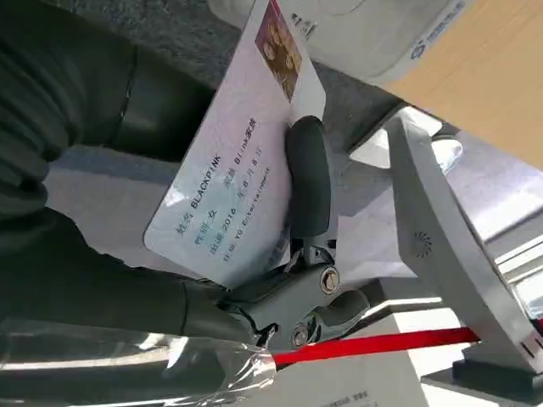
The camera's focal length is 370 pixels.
**From this vantage point, how far off is the spot at 389,309? Round it.**
Around 3.1 meters

**Estimate the distance from the camera to the spot at 511,315. Round it.**
Around 1.1 meters

**Report the depth value at the spot at 419,187. Round it.**
Around 1.3 meters

